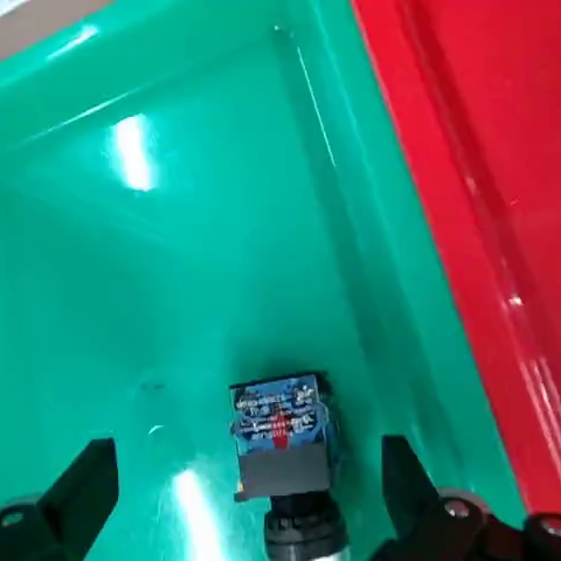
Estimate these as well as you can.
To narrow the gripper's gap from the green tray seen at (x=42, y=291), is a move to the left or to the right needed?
left
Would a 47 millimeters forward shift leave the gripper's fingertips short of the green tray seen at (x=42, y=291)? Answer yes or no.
yes
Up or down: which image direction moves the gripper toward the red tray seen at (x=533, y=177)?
up
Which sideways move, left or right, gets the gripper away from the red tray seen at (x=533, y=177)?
left
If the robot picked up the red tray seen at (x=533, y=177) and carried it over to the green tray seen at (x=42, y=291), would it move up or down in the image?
down
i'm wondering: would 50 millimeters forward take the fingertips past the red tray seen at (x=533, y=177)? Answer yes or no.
yes
